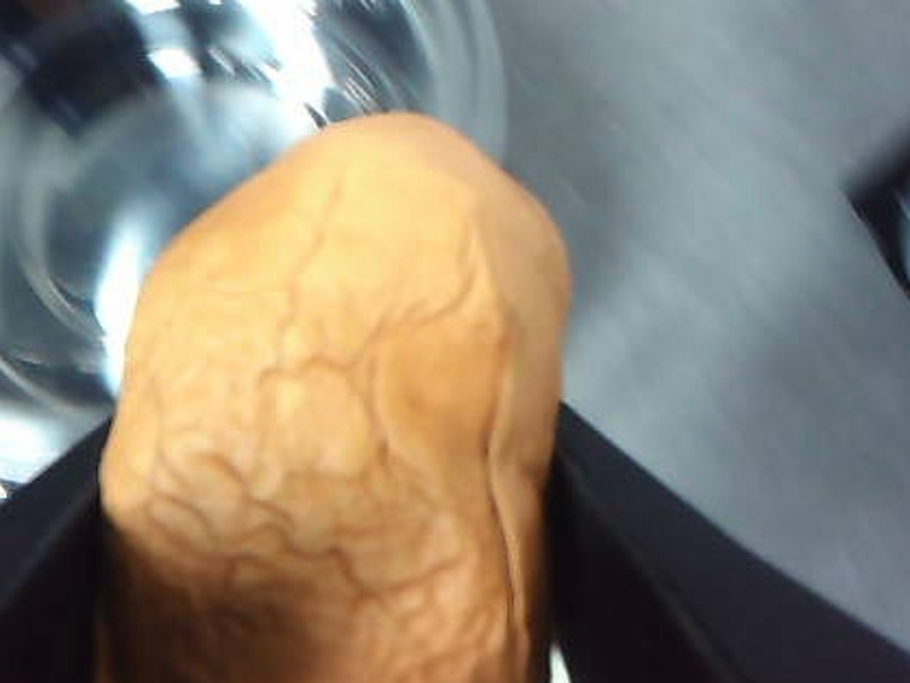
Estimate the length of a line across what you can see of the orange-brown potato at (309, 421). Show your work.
Physical size ≈ 4.5 cm
Edges: (115, 415), (553, 429)
Size in the image = √((553 - 115)² + (429 - 415)²) = 438 px
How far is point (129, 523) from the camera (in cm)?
9.4
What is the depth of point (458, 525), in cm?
8.9
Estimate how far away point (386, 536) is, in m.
0.09
